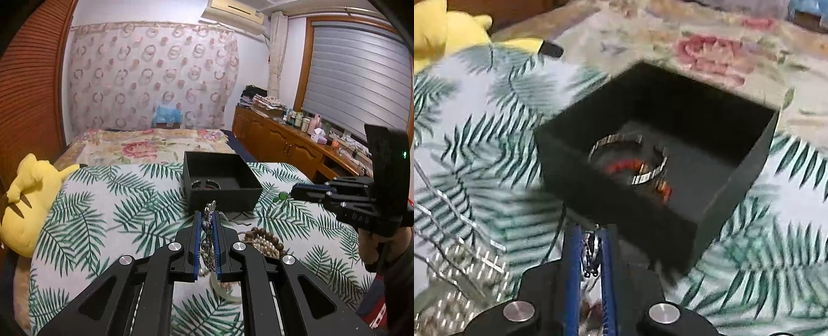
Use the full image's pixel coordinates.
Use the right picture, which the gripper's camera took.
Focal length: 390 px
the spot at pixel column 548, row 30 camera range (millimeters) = 1098
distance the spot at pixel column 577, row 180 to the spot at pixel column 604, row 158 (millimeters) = 64
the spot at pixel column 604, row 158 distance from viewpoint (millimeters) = 310
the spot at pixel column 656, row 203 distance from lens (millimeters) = 208
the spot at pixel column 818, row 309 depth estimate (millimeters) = 211
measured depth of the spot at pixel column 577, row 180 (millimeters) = 249
